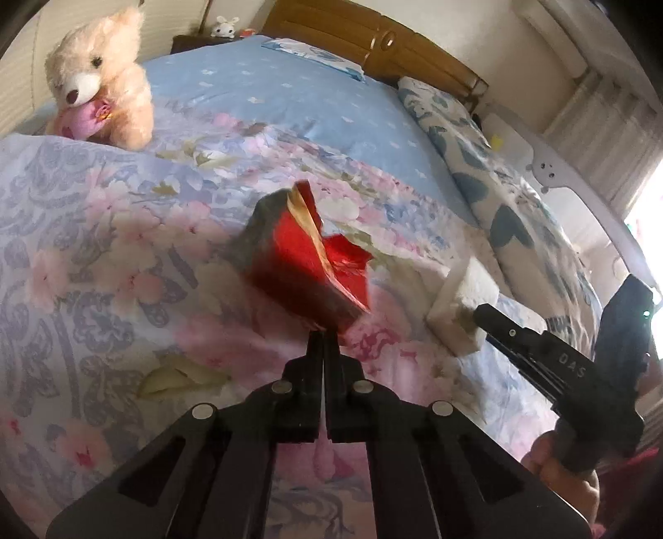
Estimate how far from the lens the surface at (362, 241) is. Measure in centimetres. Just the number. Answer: 20.6
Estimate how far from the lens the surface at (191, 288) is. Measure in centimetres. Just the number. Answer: 12.7
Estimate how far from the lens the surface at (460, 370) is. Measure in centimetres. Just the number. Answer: 16.6
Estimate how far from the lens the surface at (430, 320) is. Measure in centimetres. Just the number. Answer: 17.7
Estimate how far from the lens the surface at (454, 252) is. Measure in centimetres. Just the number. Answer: 41.5
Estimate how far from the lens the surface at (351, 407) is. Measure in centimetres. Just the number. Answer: 7.1
